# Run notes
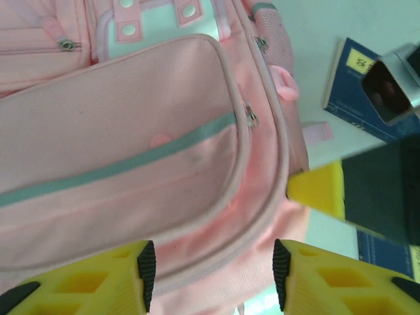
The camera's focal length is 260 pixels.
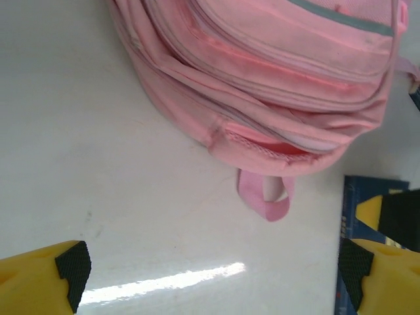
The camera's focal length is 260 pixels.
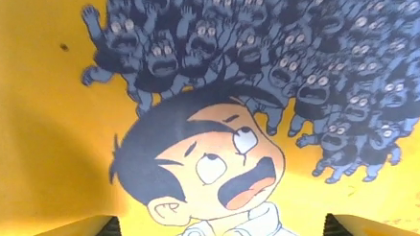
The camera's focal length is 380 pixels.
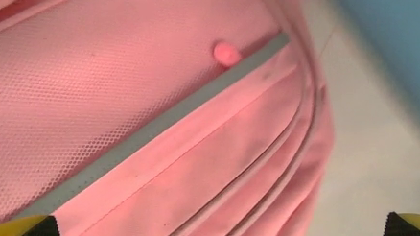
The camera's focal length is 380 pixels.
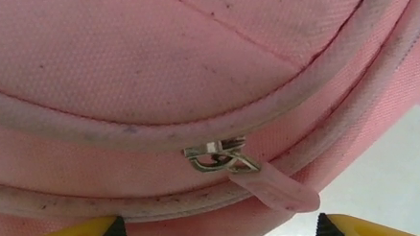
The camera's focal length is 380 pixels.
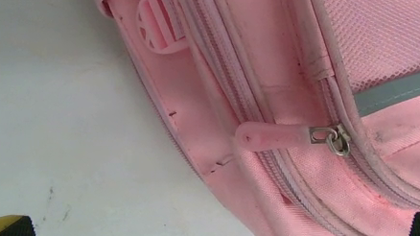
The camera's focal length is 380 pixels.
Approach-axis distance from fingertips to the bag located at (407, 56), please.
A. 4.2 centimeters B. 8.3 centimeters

B

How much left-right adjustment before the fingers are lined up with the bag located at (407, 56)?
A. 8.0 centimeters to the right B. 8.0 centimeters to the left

A

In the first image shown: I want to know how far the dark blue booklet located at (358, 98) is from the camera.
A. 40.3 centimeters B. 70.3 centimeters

A

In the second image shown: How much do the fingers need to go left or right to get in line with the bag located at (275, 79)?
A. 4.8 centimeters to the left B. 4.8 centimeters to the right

B

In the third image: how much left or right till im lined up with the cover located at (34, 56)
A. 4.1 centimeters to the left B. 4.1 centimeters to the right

A

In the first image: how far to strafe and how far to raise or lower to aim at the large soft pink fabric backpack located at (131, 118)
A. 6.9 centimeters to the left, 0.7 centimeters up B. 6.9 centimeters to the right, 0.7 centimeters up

A

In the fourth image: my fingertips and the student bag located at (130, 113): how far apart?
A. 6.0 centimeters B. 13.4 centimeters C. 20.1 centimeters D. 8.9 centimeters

B

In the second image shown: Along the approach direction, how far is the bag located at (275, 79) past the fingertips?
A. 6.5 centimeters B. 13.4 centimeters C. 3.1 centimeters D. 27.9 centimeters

B

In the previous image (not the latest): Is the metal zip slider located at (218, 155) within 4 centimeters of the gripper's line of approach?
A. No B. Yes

B

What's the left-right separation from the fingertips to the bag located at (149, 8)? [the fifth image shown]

1.5 centimeters to the left

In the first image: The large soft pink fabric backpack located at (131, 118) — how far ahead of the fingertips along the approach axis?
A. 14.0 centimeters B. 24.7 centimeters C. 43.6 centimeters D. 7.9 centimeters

A

